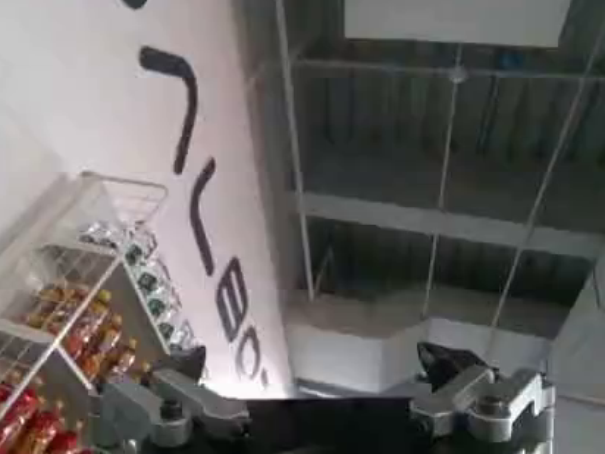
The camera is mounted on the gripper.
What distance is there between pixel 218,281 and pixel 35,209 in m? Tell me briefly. The distance from pixel 218,281 to pixel 35,209 is 0.368 meters.
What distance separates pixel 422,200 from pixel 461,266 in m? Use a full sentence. Pixel 461,266 lies at a distance from pixel 422,200 of about 0.285 meters.
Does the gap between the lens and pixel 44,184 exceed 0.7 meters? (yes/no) No
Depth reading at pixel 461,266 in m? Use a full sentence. As far as I can tell, pixel 461,266 is 1.130 meters from the camera.
